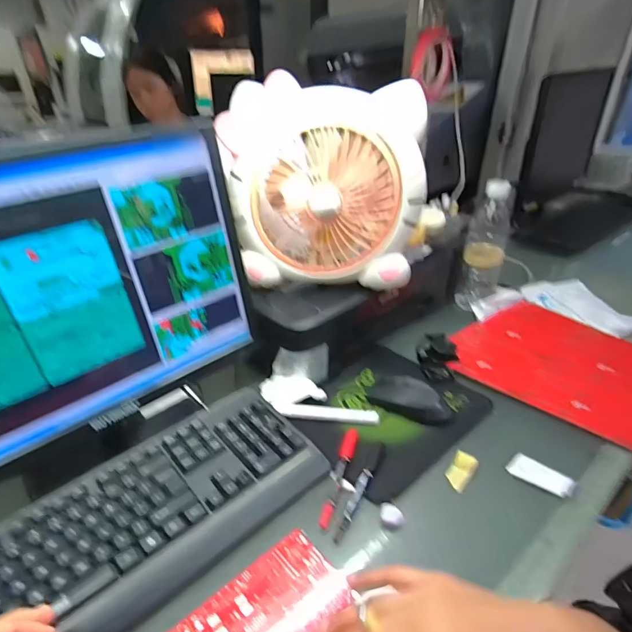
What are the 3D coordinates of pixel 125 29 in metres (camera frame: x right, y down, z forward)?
(-0.877, -1.293, 1.914)

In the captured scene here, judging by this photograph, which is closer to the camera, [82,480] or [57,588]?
[57,588]

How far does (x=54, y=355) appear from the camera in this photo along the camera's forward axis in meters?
0.397

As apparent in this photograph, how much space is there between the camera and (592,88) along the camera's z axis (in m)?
1.209

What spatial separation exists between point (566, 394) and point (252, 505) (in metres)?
0.454

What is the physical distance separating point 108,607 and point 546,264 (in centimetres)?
123.5

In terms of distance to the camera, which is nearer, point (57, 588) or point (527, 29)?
point (57, 588)

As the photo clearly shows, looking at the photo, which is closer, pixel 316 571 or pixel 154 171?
pixel 316 571

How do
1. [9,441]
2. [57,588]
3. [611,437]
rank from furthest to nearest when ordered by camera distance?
[611,437] → [9,441] → [57,588]

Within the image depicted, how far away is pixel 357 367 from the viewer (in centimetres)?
65.6

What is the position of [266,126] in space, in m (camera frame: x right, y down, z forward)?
(-0.062, -0.226, 0.514)

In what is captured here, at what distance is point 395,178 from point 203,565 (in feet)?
1.620

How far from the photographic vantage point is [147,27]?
195.0cm

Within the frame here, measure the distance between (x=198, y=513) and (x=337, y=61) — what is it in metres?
2.287

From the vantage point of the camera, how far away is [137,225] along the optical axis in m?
0.433

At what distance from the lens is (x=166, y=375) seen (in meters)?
0.490

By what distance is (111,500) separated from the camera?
1.265ft

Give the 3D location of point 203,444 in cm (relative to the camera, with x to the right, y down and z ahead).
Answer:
(-13.3, 15.2, 45.4)

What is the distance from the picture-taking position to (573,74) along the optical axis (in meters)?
1.249

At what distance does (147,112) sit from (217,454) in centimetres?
146.7

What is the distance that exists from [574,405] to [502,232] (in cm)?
32.7

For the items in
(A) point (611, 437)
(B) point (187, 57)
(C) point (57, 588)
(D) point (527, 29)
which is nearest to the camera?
(C) point (57, 588)

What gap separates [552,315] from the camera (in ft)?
2.501
